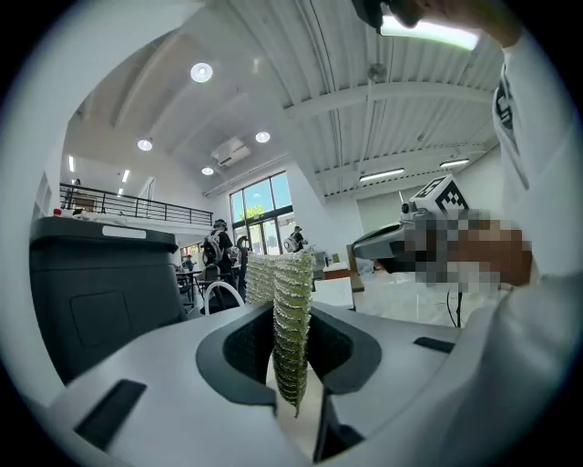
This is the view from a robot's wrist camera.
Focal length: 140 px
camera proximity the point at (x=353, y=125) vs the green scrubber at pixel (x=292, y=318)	the green scrubber at pixel (x=292, y=318)
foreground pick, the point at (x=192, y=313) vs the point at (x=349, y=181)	the point at (x=192, y=313)
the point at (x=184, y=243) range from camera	5.01 metres
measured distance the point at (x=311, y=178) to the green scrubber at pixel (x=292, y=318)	3.11 metres
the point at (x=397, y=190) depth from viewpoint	3.96 metres
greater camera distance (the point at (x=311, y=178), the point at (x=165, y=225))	the point at (x=165, y=225)
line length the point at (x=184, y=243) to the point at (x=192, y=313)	4.06 metres
